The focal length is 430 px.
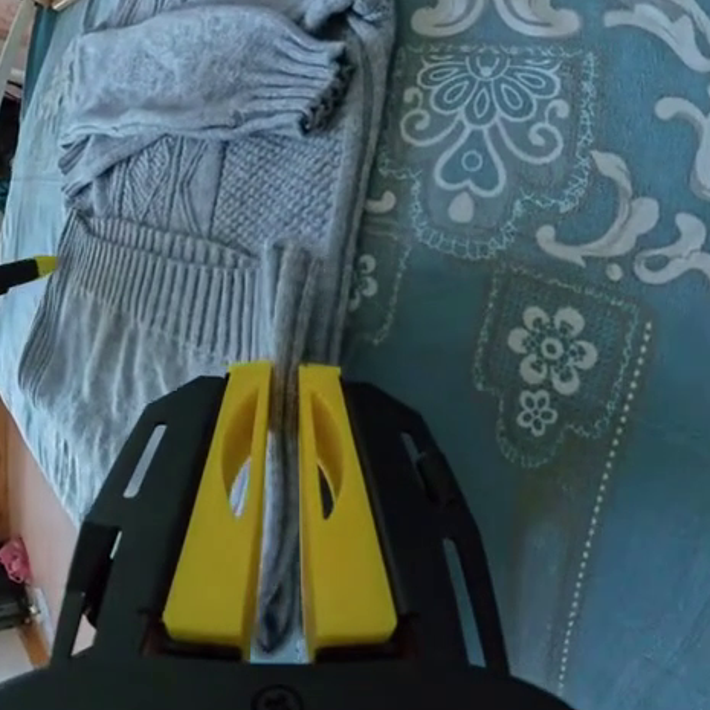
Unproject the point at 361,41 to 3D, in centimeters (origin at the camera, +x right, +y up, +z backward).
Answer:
(1.0, 17.0, -20.0)

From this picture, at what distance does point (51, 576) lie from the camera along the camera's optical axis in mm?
2096

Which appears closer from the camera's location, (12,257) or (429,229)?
(429,229)

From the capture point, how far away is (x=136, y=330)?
13.07 inches

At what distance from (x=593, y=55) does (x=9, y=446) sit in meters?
3.716

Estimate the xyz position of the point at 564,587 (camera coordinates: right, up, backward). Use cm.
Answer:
(9.4, -9.7, -15.8)

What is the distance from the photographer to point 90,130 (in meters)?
0.365

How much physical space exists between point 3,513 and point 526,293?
4.012 meters

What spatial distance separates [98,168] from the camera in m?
0.363

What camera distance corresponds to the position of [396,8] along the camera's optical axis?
206mm

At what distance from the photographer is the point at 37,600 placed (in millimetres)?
2321

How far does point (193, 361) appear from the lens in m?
0.288

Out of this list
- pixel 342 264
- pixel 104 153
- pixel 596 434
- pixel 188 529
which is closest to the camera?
pixel 188 529

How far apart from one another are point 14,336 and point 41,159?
317 mm

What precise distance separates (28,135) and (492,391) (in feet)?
3.100

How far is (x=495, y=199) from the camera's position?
0.608 ft

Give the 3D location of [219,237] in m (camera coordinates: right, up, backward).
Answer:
(-0.091, 0.081, -0.274)

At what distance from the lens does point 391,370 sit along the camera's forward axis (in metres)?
0.212

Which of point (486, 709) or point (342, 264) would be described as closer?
point (486, 709)

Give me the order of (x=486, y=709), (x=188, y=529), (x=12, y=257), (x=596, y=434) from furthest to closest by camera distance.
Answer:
(x=12, y=257)
(x=596, y=434)
(x=188, y=529)
(x=486, y=709)

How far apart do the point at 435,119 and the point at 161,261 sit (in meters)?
0.229

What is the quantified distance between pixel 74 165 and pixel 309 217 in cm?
38.6

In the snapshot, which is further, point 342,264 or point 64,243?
point 64,243
